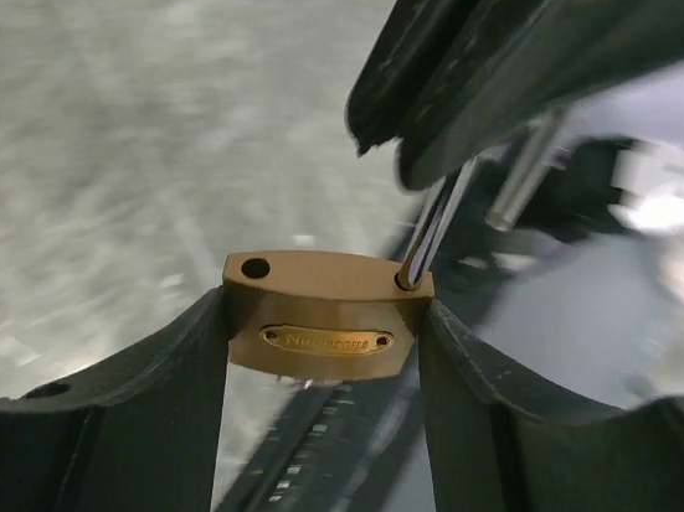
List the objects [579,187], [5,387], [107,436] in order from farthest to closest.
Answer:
[579,187] > [5,387] > [107,436]

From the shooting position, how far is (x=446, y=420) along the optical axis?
10.3 centimetres

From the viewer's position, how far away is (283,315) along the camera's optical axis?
131mm

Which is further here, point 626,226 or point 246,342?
point 626,226

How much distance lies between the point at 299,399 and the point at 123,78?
268mm

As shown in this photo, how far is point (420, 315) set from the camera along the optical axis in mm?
134

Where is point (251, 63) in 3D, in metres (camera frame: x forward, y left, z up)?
(0.350, 0.065, 0.139)

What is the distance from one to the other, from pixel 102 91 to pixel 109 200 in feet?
0.22

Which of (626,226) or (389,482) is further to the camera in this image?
(389,482)

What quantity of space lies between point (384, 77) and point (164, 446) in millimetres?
72

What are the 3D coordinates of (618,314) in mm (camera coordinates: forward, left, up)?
(706, -409, -86)

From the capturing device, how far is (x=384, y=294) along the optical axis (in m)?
0.13

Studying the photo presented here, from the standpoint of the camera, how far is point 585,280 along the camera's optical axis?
25.26 inches

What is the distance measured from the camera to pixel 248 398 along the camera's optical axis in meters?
0.37

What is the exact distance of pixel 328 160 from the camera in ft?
1.29

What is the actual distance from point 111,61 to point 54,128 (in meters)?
0.05

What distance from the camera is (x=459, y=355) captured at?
9.7 cm

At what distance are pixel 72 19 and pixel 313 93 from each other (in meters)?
0.17

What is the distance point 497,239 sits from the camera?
0.51 m

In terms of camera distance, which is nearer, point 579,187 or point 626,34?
point 626,34

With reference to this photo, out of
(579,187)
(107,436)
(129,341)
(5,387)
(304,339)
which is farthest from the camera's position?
(579,187)

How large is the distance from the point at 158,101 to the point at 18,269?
13.2cm

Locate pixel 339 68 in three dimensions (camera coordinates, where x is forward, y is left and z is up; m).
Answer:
(0.393, 0.002, 0.153)
